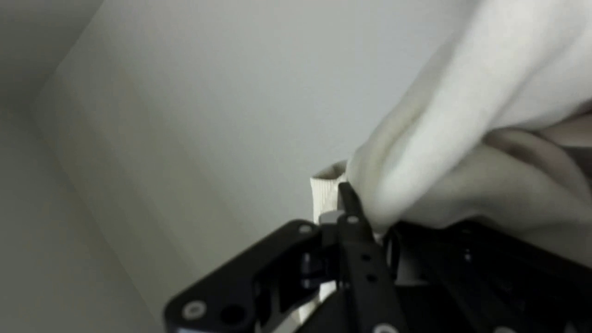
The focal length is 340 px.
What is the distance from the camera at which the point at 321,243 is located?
121 millimetres

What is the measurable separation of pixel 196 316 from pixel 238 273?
18 millimetres

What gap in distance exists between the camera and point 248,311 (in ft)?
0.281

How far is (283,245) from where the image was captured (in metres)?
0.110

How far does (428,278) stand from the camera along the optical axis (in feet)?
0.312

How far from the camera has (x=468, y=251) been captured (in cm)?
11.3

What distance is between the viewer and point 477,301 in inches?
3.08

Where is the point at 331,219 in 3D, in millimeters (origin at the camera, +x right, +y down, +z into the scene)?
(14, 21, 137)

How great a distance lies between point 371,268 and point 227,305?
0.039 metres

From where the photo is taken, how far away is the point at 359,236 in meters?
0.116

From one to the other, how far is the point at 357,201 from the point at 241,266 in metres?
0.065

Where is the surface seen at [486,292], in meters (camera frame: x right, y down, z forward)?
(0.046, 0.030, 0.083)

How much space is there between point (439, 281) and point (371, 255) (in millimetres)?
19

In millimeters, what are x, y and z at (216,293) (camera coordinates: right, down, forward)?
(-21, 33, 89)

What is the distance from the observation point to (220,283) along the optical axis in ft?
0.305

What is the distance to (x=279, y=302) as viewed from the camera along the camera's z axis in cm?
11.1
